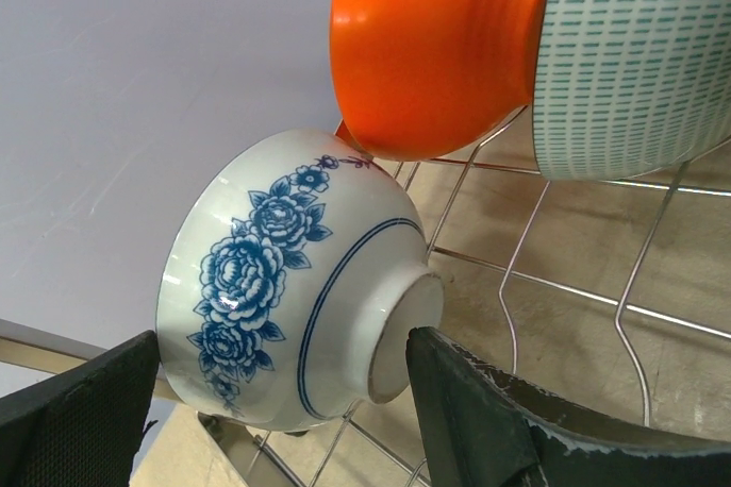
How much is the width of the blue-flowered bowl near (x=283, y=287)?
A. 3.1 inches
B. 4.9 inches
A

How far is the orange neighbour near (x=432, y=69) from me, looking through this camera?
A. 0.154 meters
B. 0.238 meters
A

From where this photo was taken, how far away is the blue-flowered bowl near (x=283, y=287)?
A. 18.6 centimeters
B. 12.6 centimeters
B

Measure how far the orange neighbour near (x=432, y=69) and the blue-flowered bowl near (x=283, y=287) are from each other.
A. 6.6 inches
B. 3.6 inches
B

